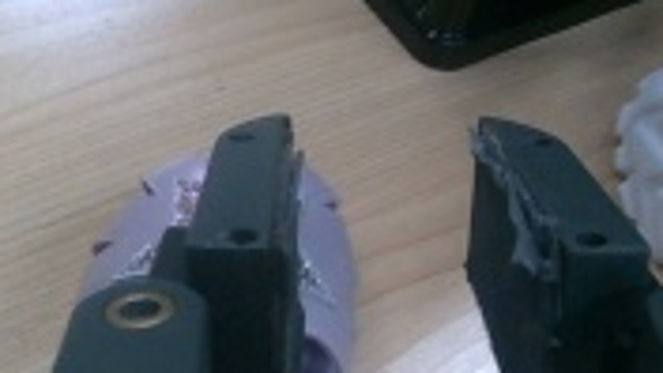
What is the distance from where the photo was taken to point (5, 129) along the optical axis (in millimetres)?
254

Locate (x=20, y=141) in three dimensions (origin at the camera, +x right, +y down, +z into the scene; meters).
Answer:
(-0.096, -0.014, 0.253)

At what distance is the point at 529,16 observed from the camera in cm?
30.7

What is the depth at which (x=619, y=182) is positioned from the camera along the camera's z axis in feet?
0.913

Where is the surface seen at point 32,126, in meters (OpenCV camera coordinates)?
(-0.094, -0.019, 0.257)

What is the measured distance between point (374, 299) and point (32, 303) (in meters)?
0.095

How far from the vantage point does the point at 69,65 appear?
0.898 feet

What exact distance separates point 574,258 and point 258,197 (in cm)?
3.5

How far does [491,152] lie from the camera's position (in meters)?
0.109

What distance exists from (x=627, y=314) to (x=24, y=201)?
0.198m

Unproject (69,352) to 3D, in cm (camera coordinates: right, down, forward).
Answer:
(-2.3, 1.4, 7.0)

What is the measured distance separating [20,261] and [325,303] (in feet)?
0.315

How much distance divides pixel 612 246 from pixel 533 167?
0.020 meters

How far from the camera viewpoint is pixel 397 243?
0.249 meters

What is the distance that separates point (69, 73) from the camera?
0.893 ft

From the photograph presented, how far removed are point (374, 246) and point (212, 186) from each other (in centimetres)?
15.7

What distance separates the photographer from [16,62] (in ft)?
0.893

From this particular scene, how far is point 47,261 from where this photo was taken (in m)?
0.229
